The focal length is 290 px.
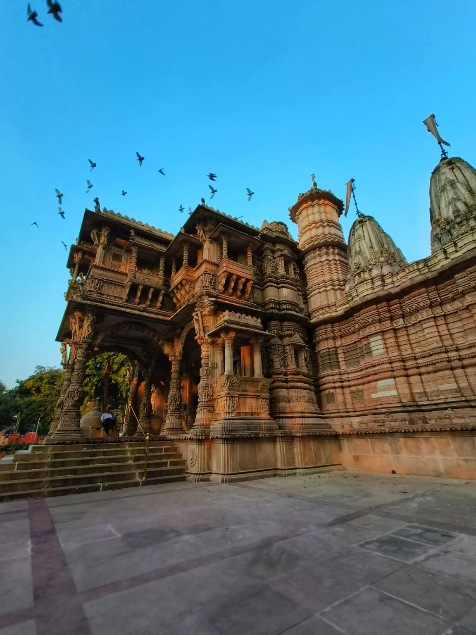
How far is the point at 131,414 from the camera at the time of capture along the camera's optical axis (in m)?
22.3

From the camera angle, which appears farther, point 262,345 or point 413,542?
point 262,345

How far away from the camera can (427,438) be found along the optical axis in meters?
10.4

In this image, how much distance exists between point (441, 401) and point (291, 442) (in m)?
5.96

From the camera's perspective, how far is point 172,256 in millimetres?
17469

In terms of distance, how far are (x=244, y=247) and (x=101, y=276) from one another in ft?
26.9

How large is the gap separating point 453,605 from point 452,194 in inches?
667

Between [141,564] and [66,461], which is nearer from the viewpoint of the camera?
[141,564]

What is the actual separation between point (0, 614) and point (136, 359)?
18341 millimetres

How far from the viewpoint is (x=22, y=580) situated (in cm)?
328

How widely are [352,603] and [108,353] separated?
2477 centimetres

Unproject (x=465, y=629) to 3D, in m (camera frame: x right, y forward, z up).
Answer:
(1.81, 2.29, -2.48)

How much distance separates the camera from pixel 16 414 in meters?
35.8

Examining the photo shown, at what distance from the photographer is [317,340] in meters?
16.4

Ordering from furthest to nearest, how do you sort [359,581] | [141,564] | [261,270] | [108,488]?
[261,270], [108,488], [141,564], [359,581]

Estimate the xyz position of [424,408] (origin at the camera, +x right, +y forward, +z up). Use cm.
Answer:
(721, 1117, -351)

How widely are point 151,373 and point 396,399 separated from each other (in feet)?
48.6

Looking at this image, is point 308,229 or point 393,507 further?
point 308,229

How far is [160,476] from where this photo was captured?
10.7m

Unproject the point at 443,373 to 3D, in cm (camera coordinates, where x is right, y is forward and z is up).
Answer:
(797, 1117, -215)

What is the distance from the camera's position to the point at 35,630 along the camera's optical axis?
94.7 inches

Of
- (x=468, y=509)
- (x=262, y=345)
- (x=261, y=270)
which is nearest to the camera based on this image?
(x=468, y=509)

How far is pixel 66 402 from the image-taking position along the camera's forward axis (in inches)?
499
